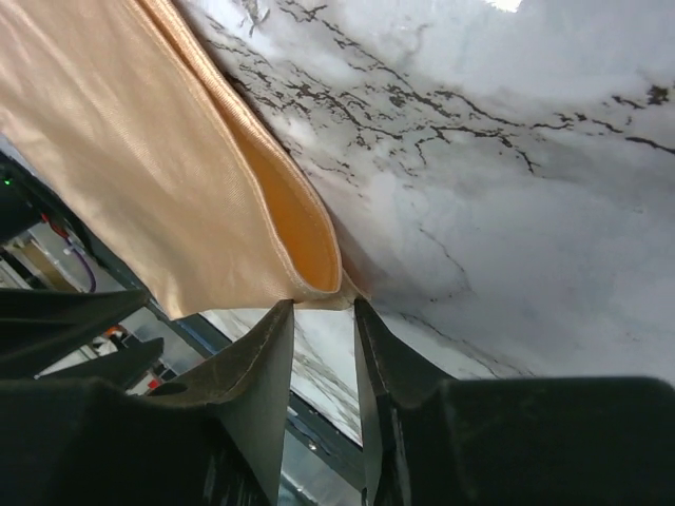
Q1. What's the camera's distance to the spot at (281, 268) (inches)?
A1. 6.1 inches

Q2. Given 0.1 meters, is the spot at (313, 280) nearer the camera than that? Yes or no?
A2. no

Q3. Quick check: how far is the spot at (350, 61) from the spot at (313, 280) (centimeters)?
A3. 7.7 centimeters

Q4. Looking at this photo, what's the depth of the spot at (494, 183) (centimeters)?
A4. 8.5 centimeters

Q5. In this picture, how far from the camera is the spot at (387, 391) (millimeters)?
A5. 69 millimeters

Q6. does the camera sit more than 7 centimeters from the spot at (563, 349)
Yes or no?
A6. yes

